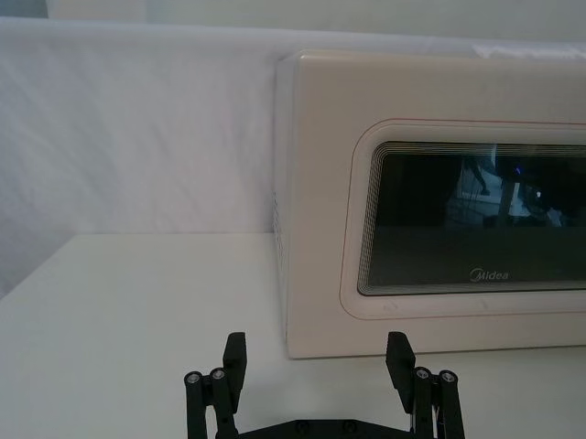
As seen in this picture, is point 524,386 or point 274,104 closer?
point 524,386

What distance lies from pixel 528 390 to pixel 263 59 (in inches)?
18.00

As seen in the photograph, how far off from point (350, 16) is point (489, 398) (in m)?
0.523

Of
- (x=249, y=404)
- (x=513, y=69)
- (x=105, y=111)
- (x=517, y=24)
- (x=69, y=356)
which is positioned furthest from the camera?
(x=517, y=24)

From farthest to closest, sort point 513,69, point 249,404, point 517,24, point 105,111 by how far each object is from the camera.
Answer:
1. point 517,24
2. point 105,111
3. point 249,404
4. point 513,69

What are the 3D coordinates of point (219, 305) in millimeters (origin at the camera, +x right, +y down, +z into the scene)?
(-81, 91, 382)

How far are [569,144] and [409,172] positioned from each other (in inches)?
4.64

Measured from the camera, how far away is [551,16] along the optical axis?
596 mm

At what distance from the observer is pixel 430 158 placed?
0.249 meters

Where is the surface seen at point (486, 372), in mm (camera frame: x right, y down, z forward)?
(159, 128, 301)

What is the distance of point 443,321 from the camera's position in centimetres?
30.0

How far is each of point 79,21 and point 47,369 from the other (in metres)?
0.402

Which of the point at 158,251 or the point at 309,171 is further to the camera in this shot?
the point at 158,251

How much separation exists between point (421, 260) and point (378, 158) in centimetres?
9.2

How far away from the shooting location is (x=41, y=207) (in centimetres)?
52.1

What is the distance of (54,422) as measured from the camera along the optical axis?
0.247 meters

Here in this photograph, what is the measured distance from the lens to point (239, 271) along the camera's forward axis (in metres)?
0.455

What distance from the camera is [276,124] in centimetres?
49.0

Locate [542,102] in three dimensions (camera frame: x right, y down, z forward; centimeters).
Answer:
(16.4, -7.8, 23.9)

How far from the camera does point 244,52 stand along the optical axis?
47.1cm

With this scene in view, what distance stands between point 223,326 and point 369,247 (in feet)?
0.558

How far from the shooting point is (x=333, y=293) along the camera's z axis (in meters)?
0.273

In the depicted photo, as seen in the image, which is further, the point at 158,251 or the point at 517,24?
the point at 517,24
